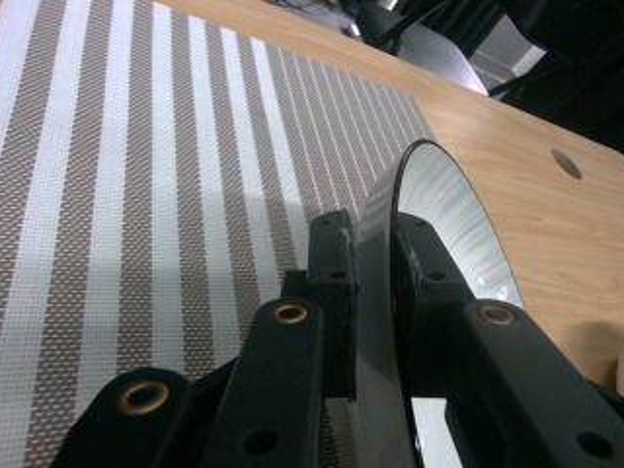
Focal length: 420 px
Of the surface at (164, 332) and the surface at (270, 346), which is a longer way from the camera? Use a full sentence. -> Between the surface at (164, 332) and the surface at (270, 346), the one lying at greater depth is the surface at (164, 332).
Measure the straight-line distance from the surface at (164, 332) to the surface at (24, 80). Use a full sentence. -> The surface at (164, 332) and the surface at (24, 80) are 13.7 centimetres apart.
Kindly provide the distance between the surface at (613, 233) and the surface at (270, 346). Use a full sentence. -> The surface at (270, 346) lies at a distance from the surface at (613, 233) of about 50.0 centimetres.
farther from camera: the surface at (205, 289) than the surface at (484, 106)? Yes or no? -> No.
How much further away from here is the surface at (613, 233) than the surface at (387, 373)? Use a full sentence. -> The depth of the surface at (613, 233) minus the depth of the surface at (387, 373) comes out to 35.8 centimetres.
